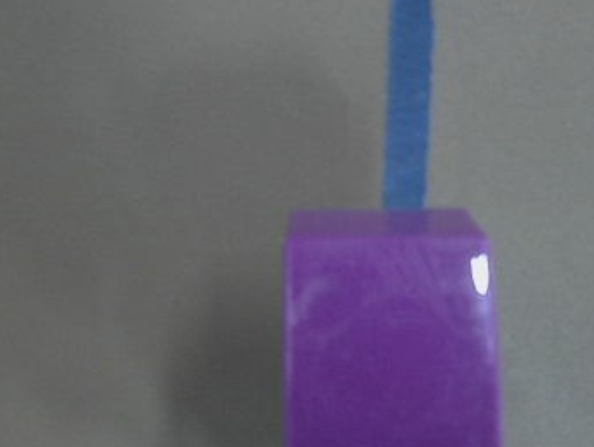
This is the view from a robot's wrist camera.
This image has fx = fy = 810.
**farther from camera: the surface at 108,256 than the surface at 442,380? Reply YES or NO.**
YES.

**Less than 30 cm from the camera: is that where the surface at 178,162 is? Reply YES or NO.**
YES.

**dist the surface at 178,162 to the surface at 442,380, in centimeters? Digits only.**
8.2

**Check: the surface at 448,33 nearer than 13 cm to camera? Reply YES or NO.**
NO.

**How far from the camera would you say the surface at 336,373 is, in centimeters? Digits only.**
11.5

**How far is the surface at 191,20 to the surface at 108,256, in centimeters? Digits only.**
5.3

